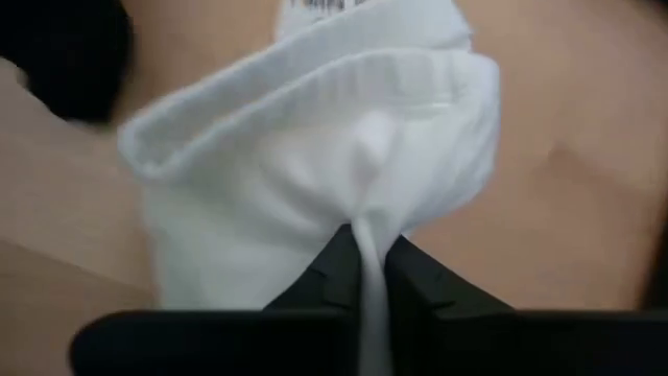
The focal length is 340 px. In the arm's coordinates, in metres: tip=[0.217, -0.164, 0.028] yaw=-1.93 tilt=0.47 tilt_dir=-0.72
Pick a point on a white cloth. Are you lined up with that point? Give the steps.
White cloth: at (337, 132)
Spot straight below the gripper: (337, 239)
Gap right in the picture ≈ -0.004 m
Gap up in the picture ≈ 0.043 m
Picture right, in the arm's axes = (cos(yaw), sin(yaw)) = (cos(-1.93), sin(-1.93)) = (-0.352, -0.936)
Picture up, in the arm's axes = (-sin(yaw), cos(yaw)) = (0.936, -0.352)
Move = gap right × picture right + gap up × picture up = -0.004 × (-0.352, -0.936) + 0.043 × (0.936, -0.352) = (0.042, -0.011) m
Goal = tip + move = (0.217, -0.164) + (0.042, -0.011) = (0.259, -0.175) m
Distance to move = √(0.042² + (-0.011)²) = 0.043 m
Lined up (within 0.02 m)? 0.043 ≥ 0.02, so no
